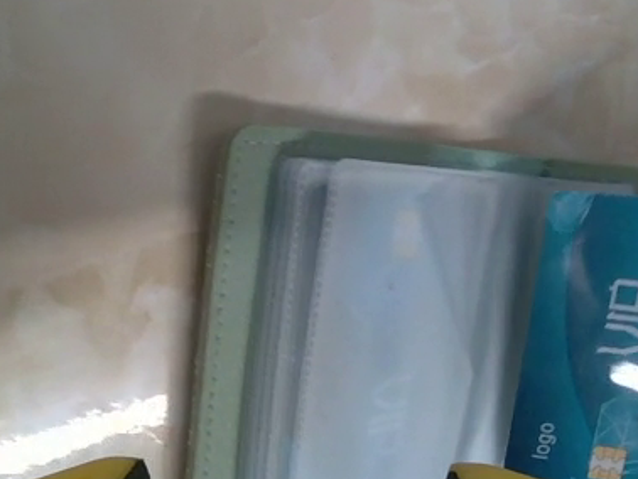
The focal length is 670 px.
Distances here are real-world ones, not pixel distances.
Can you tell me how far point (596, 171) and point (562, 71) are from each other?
3.7cm

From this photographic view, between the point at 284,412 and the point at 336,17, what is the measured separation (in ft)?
0.276

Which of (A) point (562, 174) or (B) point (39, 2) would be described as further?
(A) point (562, 174)

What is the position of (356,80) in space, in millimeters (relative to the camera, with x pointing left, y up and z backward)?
(-8, 35, -149)

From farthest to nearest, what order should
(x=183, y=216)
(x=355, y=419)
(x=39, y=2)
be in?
1. (x=355, y=419)
2. (x=183, y=216)
3. (x=39, y=2)

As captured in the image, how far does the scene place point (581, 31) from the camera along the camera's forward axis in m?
0.194

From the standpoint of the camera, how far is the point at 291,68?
0.452ft

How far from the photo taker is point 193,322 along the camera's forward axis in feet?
0.444

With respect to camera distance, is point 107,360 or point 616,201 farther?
point 616,201

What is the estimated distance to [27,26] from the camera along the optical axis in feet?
0.348

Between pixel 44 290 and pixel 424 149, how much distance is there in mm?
95

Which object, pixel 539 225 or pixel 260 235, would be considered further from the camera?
pixel 539 225

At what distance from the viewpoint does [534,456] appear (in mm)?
185

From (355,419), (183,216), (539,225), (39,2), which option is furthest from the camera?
(539,225)

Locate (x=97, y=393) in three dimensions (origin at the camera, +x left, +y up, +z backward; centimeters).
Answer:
(4.3, -3.0, -12.6)

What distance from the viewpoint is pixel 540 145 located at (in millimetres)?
192

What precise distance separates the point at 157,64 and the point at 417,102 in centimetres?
6.7

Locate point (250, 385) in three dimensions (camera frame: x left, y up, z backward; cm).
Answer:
(1.4, -3.0, -13.7)

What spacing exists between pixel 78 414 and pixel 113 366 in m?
0.011

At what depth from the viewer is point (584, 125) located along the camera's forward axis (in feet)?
0.669

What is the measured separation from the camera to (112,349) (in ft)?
0.413

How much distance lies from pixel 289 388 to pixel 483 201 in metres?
0.067

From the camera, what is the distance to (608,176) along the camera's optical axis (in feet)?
0.703
